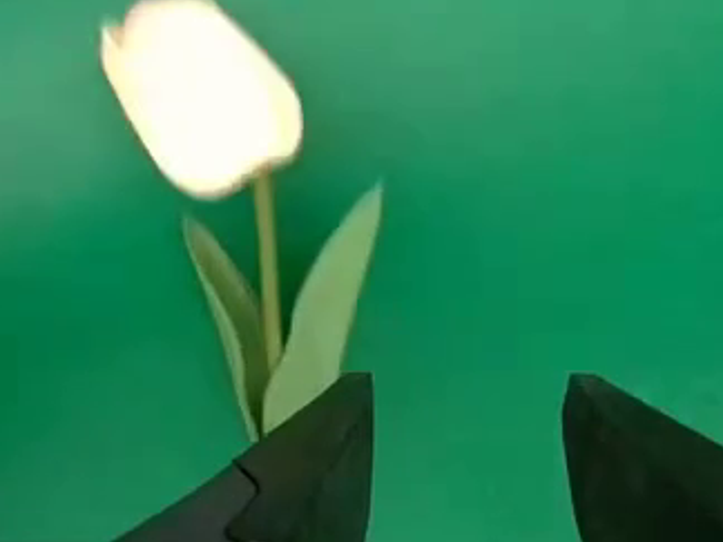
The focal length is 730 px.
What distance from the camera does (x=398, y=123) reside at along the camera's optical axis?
0.21 m

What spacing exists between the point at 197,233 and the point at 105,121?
37mm

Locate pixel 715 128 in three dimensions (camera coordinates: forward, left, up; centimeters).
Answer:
(22.6, -11.2, 4.5)

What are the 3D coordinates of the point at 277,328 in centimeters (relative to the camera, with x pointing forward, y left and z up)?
(20.6, 2.4, -1.7)

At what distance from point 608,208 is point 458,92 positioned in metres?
0.06

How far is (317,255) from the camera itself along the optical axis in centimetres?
21.0

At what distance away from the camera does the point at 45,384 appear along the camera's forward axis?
0.661 feet

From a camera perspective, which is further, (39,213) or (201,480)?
(39,213)

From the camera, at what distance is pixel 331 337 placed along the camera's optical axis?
0.658ft

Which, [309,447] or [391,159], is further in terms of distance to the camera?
[391,159]

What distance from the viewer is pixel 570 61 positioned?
0.21 metres

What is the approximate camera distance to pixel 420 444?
0.23 m

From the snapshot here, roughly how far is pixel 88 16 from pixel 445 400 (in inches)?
5.84

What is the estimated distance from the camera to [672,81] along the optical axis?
220 millimetres

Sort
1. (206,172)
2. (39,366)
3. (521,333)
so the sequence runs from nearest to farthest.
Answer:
(206,172) < (39,366) < (521,333)

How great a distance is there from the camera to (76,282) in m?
0.20

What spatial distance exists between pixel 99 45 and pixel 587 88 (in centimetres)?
13.9

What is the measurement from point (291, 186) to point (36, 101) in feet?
0.23

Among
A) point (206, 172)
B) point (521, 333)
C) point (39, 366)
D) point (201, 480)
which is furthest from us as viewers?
point (521, 333)

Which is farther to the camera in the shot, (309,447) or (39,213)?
(39,213)

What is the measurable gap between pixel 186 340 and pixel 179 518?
0.15 m

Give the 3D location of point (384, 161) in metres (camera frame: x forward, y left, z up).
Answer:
(0.209, -0.007, 0.031)

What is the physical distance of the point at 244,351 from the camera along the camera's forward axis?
0.20m
